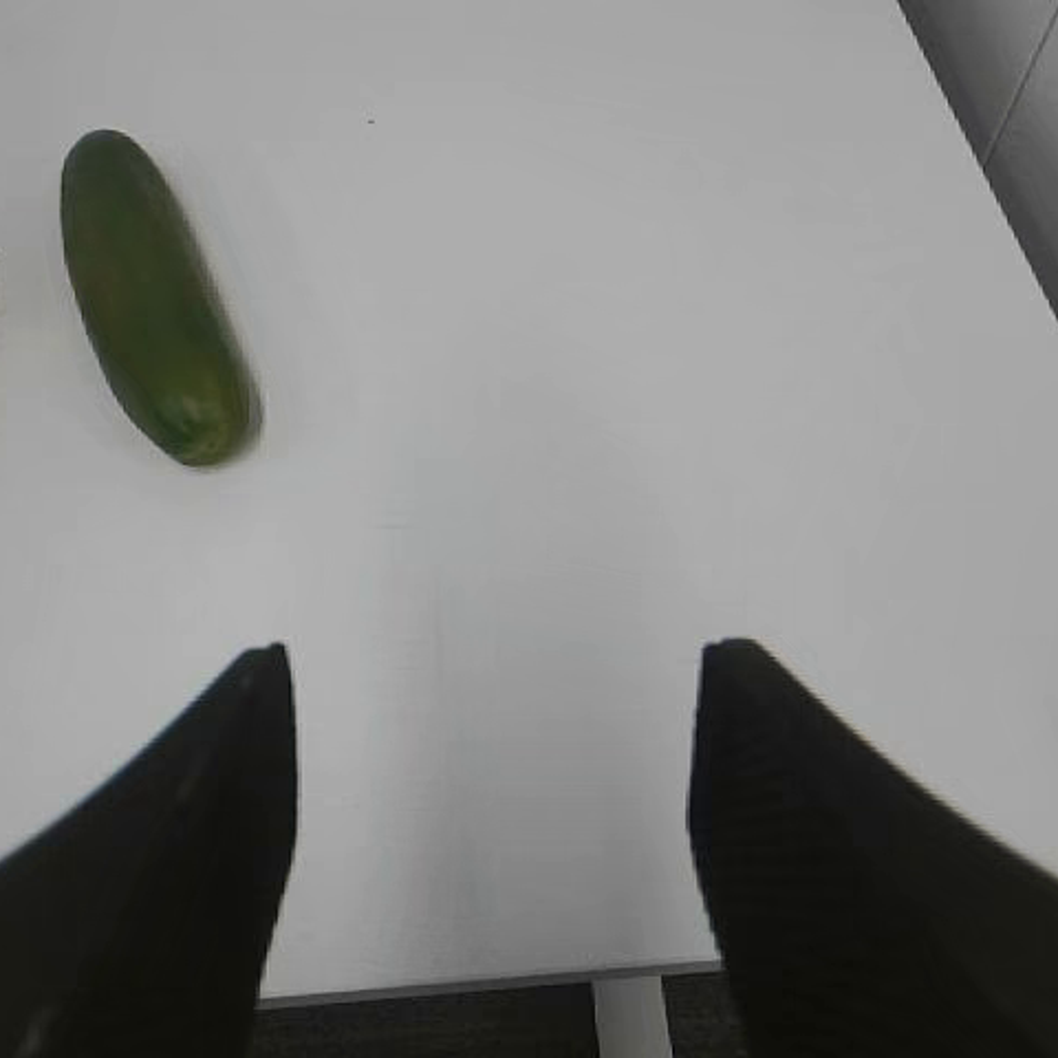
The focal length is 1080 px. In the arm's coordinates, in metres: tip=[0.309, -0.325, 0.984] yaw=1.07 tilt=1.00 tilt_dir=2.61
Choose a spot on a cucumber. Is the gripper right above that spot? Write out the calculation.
Cucumber: at (153, 325)
Spot straight below the gripper: (448, 1002)
Gap right in the image ~ -0.111 m
Gap up in the image ~ 0.225 m
Image right, in the arm's axes = (cos(yaw), sin(yaw)) = (cos(1.07), sin(1.07)) = (0.480, 0.877)
Image up, in the arm's axes = (-sin(yaw), cos(yaw)) = (-0.877, 0.480)
Move = gap right * image right + gap up * image up = -0.111 * (0.480, 0.877) + 0.225 * (-0.877, 0.480) = (-0.251, 0.011) m
Goal = tip + move = (0.309, -0.325) + (-0.251, 0.011) = (0.058, -0.314) m
Distance to move = sqrt((-0.251)**2 + 0.011**2) = 0.251 m
Lined up (within 0.02 m)? 0.251 >= 0.02, so no
